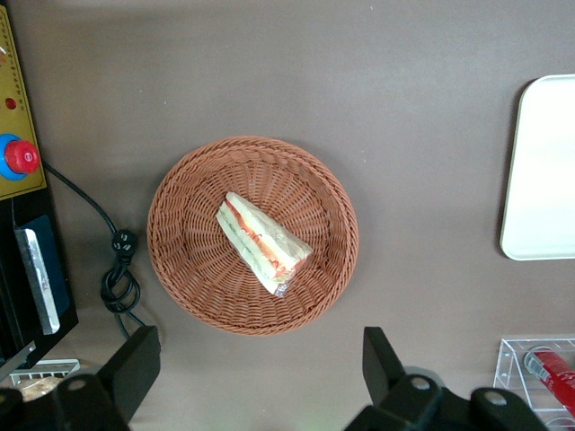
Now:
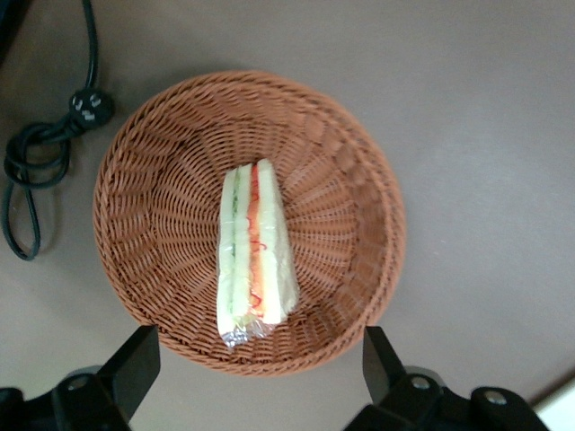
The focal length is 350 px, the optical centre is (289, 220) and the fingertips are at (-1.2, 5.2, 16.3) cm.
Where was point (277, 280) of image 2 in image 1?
[279, 246]
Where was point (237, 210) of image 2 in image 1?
[234, 229]
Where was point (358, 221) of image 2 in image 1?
[305, 181]
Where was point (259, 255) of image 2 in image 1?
[260, 241]
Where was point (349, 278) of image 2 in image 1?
[329, 215]
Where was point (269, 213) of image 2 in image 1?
[250, 216]
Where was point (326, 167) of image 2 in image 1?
[263, 169]
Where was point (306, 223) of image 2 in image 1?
[278, 206]
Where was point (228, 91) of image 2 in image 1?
[181, 176]
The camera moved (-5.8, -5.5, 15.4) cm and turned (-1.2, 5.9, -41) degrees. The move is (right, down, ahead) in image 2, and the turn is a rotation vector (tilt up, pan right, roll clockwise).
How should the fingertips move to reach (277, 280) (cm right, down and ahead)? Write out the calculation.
Match in image 1: (279, 246)
Lens distortion: small
Corrected for the turn = (279, 246) rotated by (1.2, -5.9, 41) degrees = (233, 214)
Shift in y = 214 − 280 = -66 px
Pixels from centre = 214 − 220 = -6 px
Depth = (focal length × move down − pixels from centre × move ahead) / shift = (350 × (-5.5) − (-6) × 15.4) / (-66) = (-1925 − (-92.4)) / (-66) = -1832.6 / (-66) = 27.8 cm
Right of the camera = (x − centre x) × depth / focal length = (277 − 289) × 27.8 / 350 = -1.0 cm
Down from the camera = (y − centre y) × depth / focal length = (280 − 220) × 27.8 / 350 = 4.8 cm
From the fingertips = (right, down, depth) − fingertips = (-1.0, 4.8, 27.8) − (-1.2, 5.2, 16.3) = (0.2, -0.4, 11.5) cm
Is that point where the fingertips would close? no
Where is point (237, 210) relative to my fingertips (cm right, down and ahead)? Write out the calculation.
Match in image 1: (234, 229)
Lens distortion: small
Corrected for the turn = (234, 229) rotated by (1.2, -5.9, 41) degrees = (210, 171)
Shift in y = 171 − 210 = -39 px
Pixels from centre = 171 − 220 = -49 px
Depth = (focal length × move down − pixels from centre × move ahead) / shift = (350 × (-5.5) − (-49) × 15.4) / (-39) = (-1925 − (-754.6)) / (-39) = -1170.4 / (-39) = 30.0 cm
Right of the camera = (x − centre x) × depth / focal length = (237 − 289) × 30.0 / 350 = -4.5 cm
Down from the camera = (y − centre y) × depth / focal length = (210 − 220) × 30.0 / 350 = -0.9 cm
From the fingertips = (right, down, depth) − fingertips = (-4.5, -0.9, 30.0) − (-1.2, 5.2, 16.3) = (-3.3, -6.1, 13.7) cm
Is that point where the fingertips would close? no
